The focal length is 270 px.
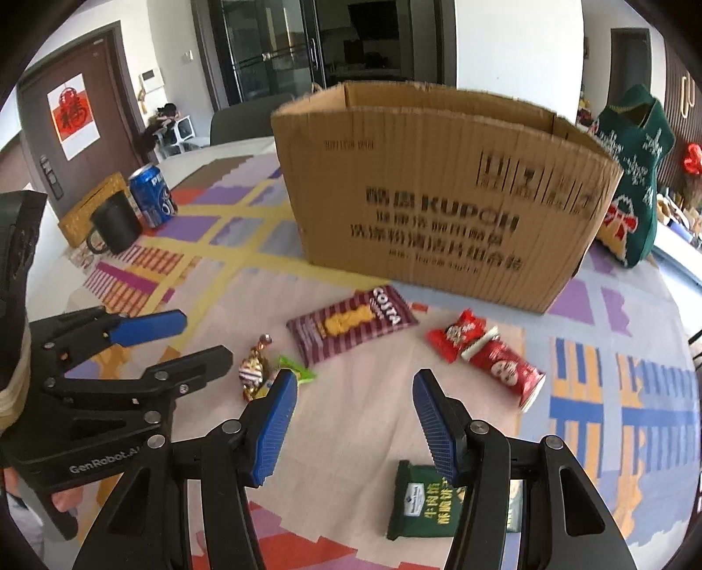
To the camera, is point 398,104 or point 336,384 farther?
point 398,104

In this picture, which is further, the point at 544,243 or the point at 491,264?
the point at 491,264

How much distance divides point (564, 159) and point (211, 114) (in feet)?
6.90

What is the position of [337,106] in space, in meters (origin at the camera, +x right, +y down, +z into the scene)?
(-0.018, -0.201, 0.225)

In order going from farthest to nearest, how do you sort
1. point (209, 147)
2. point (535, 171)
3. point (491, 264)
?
point (209, 147) > point (491, 264) > point (535, 171)

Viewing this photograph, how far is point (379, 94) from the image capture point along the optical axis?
22.0cm

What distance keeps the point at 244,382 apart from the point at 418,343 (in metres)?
0.13

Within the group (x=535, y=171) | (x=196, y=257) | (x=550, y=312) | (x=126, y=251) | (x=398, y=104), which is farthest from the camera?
(x=126, y=251)

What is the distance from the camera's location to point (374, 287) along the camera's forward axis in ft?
0.77

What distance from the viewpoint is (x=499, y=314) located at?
205 mm

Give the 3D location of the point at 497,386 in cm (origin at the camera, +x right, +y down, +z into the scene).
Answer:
(10.2, 6.0, 16.8)

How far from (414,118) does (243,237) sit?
25.3cm

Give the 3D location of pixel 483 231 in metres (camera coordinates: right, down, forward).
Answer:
(0.085, -0.046, 0.160)

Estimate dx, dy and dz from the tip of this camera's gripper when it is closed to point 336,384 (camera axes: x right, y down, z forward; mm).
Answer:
(-14, 21, 53)

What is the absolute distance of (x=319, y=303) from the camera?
9.02 inches

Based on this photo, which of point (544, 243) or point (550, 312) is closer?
point (544, 243)

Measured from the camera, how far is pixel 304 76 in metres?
2.10

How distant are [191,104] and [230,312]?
209.8cm

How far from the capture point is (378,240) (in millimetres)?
203

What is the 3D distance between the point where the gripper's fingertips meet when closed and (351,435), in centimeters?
5.8

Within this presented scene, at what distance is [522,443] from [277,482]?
0.14 m

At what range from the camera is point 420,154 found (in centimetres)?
13.5

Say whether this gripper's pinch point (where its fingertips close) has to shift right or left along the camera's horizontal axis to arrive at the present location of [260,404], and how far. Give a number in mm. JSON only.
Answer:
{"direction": "left", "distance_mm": 36}

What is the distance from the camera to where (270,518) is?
12.4 centimetres

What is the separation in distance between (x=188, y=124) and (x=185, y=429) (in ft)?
7.23

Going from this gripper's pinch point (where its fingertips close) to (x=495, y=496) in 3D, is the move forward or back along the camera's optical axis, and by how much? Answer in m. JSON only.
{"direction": "back", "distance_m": 0.083}

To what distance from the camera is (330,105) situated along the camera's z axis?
21.1 cm
